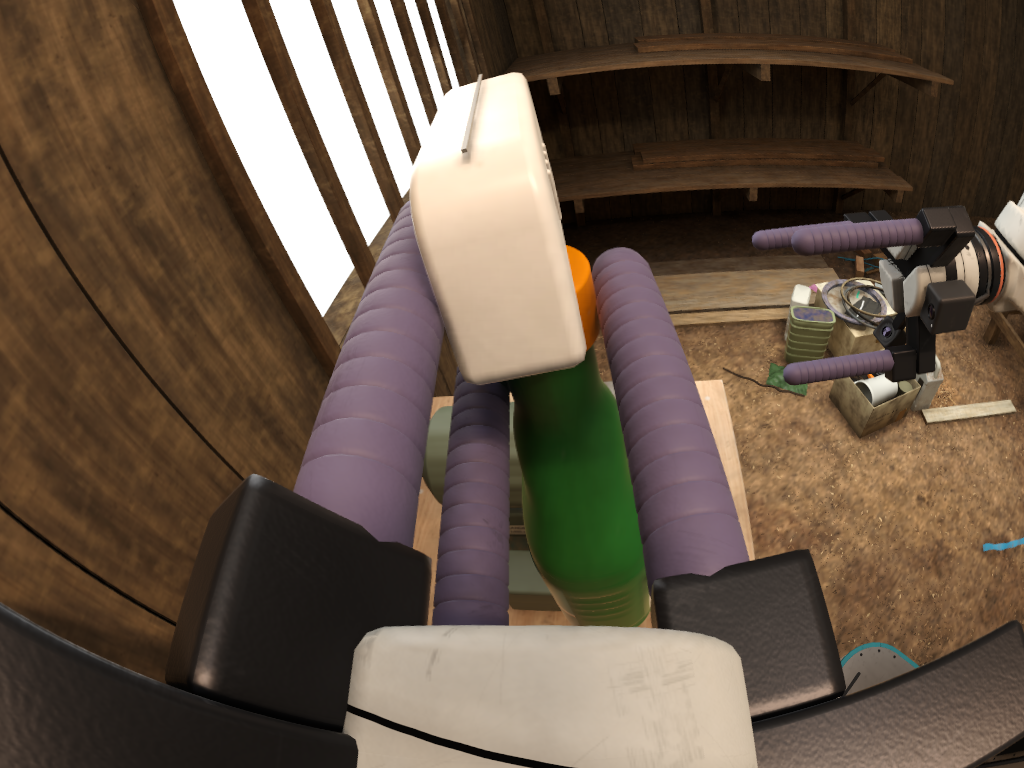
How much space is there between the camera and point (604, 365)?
2.221 m

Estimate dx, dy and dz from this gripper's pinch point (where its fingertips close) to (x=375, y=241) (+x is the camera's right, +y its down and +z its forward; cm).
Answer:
(-30.7, -29.1, 88.7)

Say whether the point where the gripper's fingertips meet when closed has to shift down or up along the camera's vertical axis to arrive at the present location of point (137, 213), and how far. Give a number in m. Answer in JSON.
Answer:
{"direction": "up", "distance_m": 0.141}

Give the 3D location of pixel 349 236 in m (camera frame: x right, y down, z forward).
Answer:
(-0.265, -0.241, 0.732)

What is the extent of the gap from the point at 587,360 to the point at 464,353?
5.1cm

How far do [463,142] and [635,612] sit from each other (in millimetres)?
192

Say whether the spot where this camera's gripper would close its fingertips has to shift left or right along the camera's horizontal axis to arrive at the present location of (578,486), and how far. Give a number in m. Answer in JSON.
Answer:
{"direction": "right", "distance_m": 0.020}

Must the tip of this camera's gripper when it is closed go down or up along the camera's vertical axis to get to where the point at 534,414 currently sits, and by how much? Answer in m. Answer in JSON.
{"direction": "down", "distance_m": 0.039}

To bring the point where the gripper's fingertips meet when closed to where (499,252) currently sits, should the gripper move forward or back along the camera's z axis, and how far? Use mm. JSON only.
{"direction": "back", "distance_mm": 62}

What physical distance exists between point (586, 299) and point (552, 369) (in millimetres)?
32

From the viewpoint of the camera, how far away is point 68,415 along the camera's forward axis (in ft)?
0.946

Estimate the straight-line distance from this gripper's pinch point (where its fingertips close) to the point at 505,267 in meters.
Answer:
0.062

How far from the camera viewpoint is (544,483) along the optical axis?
0.483 ft

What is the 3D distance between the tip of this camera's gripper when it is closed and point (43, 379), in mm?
408

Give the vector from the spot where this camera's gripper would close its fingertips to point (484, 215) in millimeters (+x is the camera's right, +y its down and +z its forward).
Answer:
(-4, 3, -64)

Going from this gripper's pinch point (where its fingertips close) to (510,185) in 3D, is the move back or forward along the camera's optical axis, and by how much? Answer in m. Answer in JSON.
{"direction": "back", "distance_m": 0.066}

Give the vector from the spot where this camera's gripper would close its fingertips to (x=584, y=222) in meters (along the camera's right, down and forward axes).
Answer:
(0.499, -1.082, 3.033)

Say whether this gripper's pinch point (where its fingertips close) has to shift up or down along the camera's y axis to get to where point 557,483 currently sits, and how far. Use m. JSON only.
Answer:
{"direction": "down", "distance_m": 0.061}

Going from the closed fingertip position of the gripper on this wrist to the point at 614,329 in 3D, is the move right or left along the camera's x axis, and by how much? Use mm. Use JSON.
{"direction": "right", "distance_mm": 23}

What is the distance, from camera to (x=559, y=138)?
2.815m
